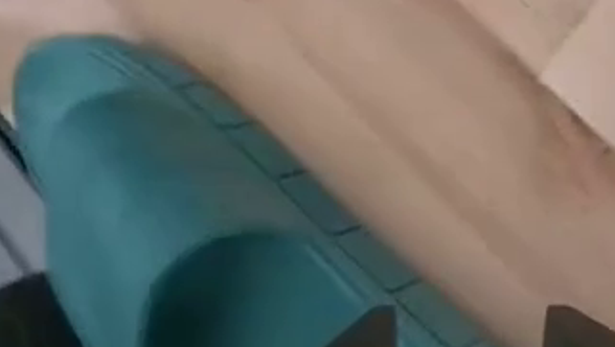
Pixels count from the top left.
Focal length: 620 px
1. How far back from the lens is point <504, 311>? Tell me briefly.
From the viewpoint of this photo, point <504, 311> is 17.3 cm away.
2. does point <443, 198> exceed 8 cm in distance from the camera
yes
3. So is point <435, 213> further from the camera than 40 cm, would you say?
no
4. How far is point <292, 25> from me, looking through this camera? Tell me briefly.
The distance from the camera to point <292, 25> is 20.3 cm.
5. Estimate how far from the lens point <343, 227> is. Tell me briefly.
In this image, the depth of point <343, 227> is roughly 19.4 cm.
